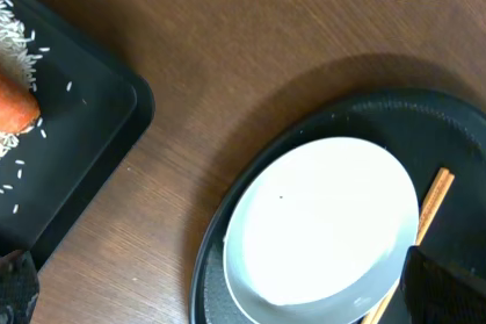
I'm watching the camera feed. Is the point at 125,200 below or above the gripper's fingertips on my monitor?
Above
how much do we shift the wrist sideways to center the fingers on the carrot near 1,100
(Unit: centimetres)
13.3 cm to the left
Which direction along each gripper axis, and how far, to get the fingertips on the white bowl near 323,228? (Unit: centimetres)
9.2 cm to the right, 15.4 cm down, 20.1 cm forward
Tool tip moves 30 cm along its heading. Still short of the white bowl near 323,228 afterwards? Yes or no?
No
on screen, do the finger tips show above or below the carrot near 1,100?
Below
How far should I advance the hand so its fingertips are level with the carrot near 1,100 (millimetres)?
Roughly 142 mm
